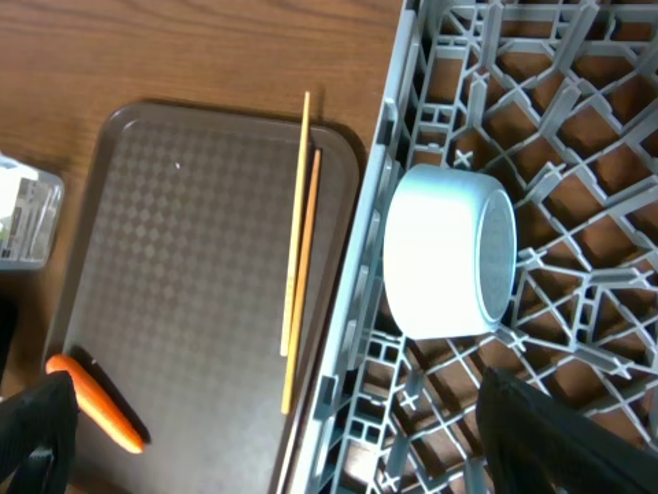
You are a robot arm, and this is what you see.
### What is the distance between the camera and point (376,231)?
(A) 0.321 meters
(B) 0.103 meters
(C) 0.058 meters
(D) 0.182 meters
(A)

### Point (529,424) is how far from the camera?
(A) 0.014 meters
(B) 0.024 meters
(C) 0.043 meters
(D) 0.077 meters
(D)

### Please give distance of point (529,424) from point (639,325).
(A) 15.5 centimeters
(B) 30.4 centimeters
(B)

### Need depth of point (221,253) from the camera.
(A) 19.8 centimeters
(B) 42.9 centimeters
(B)

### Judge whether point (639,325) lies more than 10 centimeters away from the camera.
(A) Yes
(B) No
(A)

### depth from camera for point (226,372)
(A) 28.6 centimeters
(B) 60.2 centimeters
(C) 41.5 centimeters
(C)

